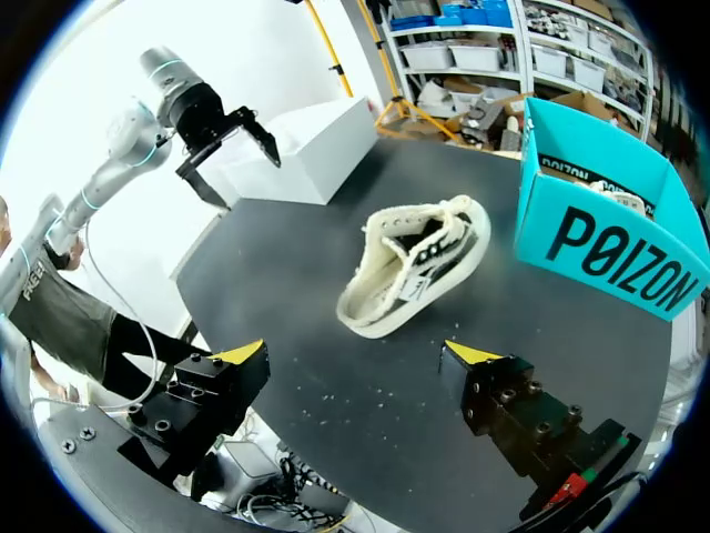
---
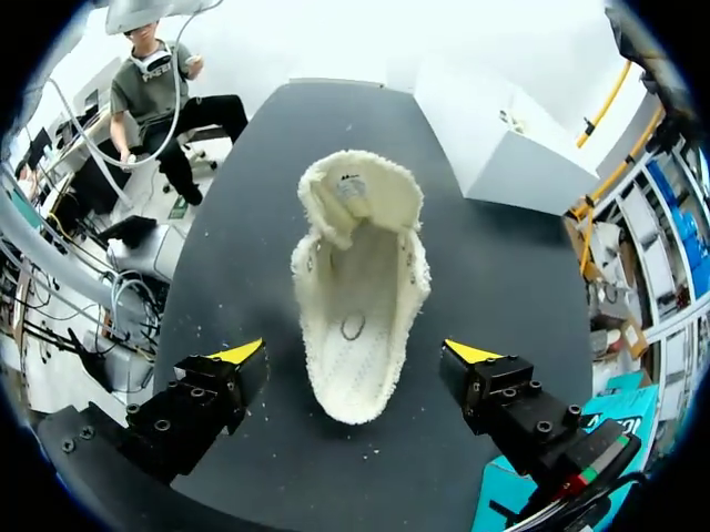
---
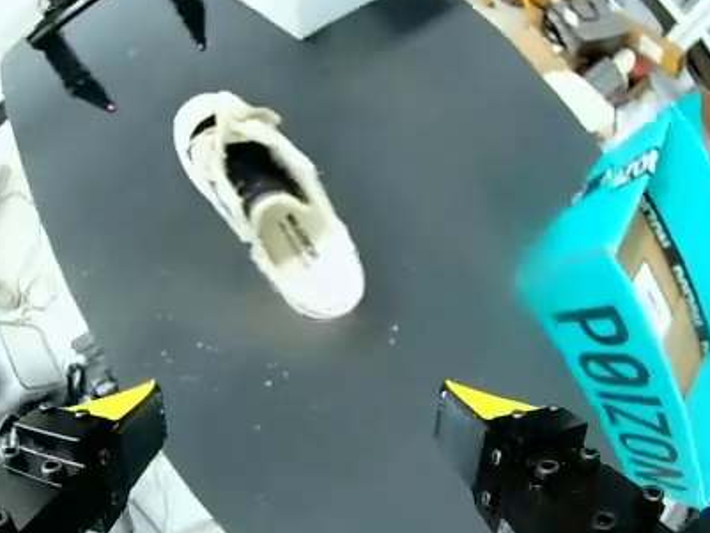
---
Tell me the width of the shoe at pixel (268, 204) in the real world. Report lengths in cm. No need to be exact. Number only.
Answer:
9
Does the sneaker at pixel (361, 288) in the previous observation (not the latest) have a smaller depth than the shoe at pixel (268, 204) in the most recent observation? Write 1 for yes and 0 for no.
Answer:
1
